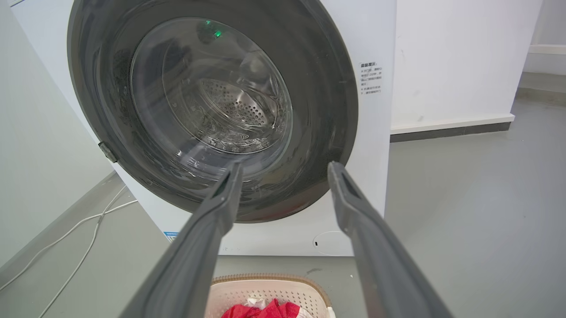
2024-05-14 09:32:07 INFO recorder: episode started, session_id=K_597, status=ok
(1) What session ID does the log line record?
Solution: The log line records session ID K_597.
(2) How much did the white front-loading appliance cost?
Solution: The photo can't show that.
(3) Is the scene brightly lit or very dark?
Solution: Brightly lit.
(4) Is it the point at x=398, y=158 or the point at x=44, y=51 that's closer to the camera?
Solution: Going with the point at x=44, y=51.
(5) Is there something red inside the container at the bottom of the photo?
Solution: Yes, there is.
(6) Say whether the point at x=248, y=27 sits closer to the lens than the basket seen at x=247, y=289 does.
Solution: Yes
